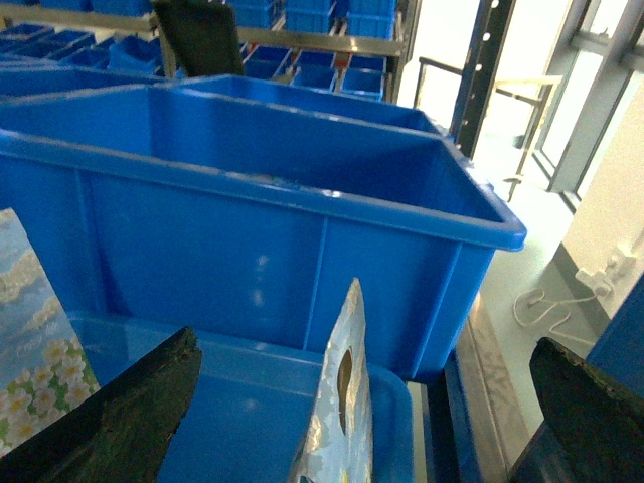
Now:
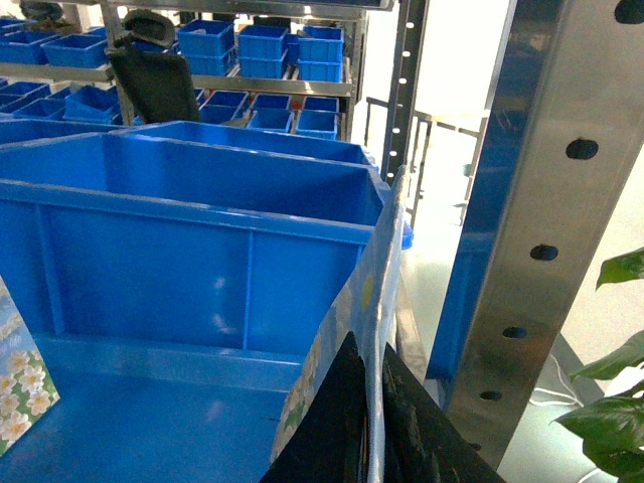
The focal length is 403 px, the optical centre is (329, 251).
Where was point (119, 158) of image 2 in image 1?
[164, 114]
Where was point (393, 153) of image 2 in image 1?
[465, 122]
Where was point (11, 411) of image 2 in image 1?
[48, 407]
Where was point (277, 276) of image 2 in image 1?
[350, 270]
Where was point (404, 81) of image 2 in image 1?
[487, 36]
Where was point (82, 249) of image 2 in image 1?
[125, 223]
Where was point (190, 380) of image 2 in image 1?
[241, 378]
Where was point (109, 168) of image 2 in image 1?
[153, 125]
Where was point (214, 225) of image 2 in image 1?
[281, 206]
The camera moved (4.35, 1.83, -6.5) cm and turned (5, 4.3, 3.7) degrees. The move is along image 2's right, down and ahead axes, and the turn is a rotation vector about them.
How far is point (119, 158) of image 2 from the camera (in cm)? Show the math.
In image 1: (164, 114)
Lens distortion: small
With the camera's turn undone = (164, 114) rotated by (-5, -4.3, -3.7) degrees = (125, 160)
Parallax in x = 125 - 119 = 6 px, too small to triangulate
Depth by eye ~ 68.4 cm
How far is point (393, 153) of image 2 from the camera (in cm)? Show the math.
In image 1: (465, 122)
Lens distortion: small
With the camera's turn undone = (465, 122) rotated by (-5, -4.3, -3.7) degrees = (422, 155)
Parallax in x = 422 - 393 = 29 px
Pixels from centre = 422 - 329 = 93 px
Depth = (focal length * move right - pixels from centre * move ahead) / parallax = (403 * 4.35 - 93 * (-6.5)) / 29 = (1753.05 - (-604.5)) / 29 = 2357.55 / 29 = 81.3 cm
